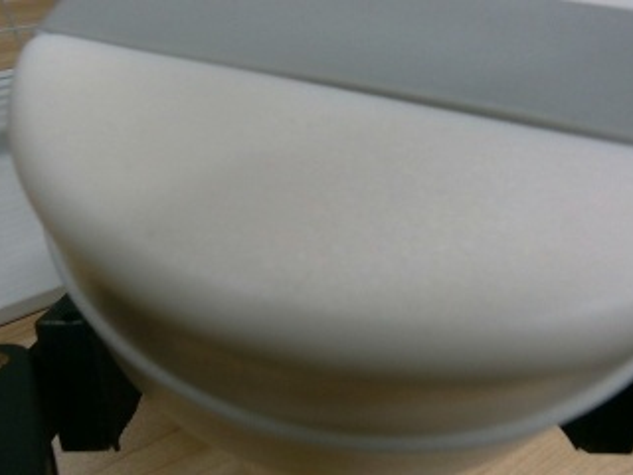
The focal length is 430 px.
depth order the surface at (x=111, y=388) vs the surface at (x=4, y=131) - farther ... the surface at (x=4, y=131)
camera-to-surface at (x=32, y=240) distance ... 16.8 cm
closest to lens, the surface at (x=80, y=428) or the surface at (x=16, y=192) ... the surface at (x=80, y=428)
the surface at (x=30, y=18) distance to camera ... 27.6 cm
